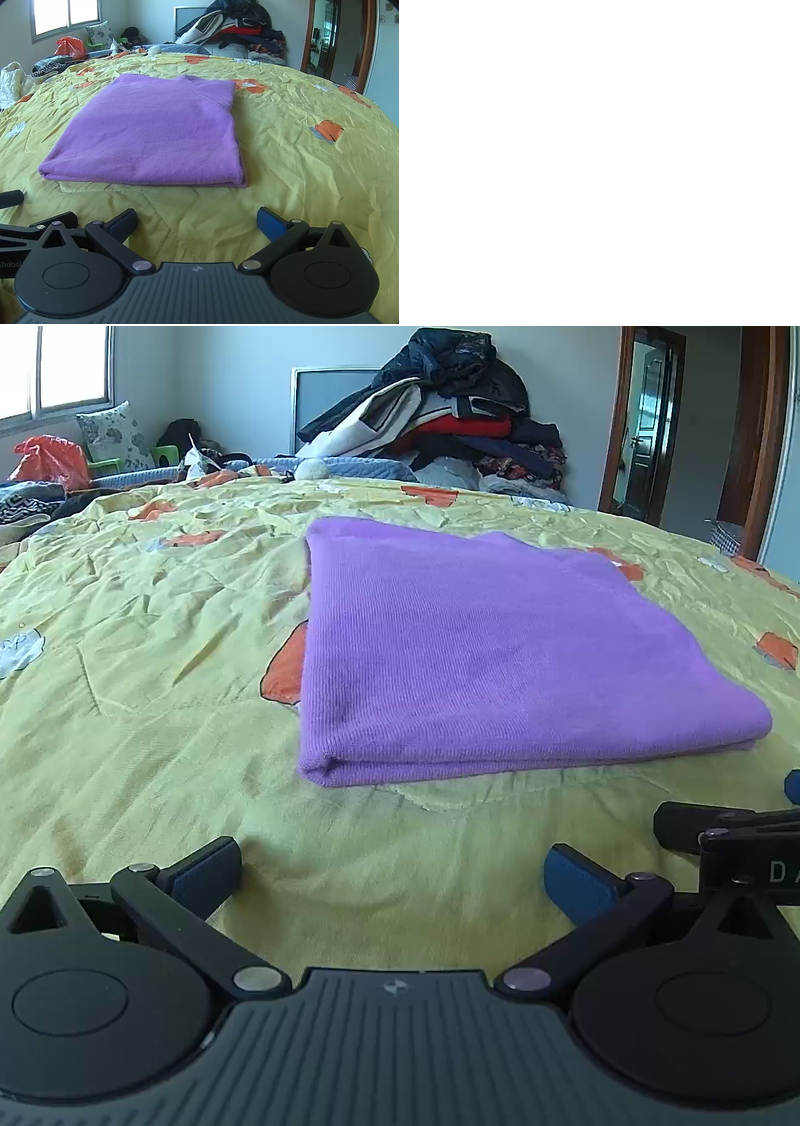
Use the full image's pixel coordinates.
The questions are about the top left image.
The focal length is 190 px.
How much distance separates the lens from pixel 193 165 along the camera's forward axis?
0.179m

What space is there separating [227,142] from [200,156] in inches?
1.42

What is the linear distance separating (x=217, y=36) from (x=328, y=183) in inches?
78.67

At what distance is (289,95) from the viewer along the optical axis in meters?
0.349

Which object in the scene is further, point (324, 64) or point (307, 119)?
point (324, 64)

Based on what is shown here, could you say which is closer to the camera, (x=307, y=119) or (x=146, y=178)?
(x=146, y=178)

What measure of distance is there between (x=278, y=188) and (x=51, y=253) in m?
0.181

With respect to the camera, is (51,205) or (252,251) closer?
(252,251)

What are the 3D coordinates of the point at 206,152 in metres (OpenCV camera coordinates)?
(0.009, -0.015, 0.189)

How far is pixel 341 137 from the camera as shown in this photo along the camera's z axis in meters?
0.234

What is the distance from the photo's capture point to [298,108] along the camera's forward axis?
0.989 feet

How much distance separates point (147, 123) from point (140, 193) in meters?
0.099

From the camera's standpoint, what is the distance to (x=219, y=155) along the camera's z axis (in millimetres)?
186

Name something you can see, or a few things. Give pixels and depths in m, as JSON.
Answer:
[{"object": "garment", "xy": [154, 134], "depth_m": 0.213}]

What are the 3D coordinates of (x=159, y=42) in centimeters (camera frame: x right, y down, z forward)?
(-59.0, -193.4, 237.5)

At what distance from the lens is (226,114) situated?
0.758 ft

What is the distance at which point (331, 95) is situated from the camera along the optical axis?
395mm

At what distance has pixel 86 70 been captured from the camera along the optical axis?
1.842 ft
